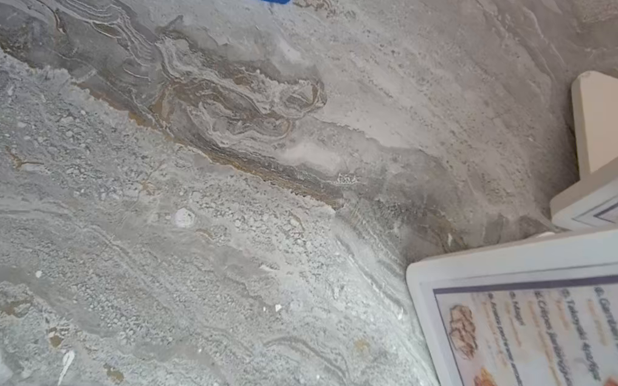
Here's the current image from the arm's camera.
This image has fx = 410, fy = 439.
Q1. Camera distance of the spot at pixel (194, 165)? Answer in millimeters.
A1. 234 millimeters

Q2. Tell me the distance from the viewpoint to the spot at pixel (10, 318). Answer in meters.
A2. 0.212 meters

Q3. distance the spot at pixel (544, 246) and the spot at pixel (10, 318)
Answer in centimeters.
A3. 24.9 centimeters

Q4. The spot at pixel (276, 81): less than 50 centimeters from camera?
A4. yep

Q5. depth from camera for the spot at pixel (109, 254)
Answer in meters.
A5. 0.222 meters

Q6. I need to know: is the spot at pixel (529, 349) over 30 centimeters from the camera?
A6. nope

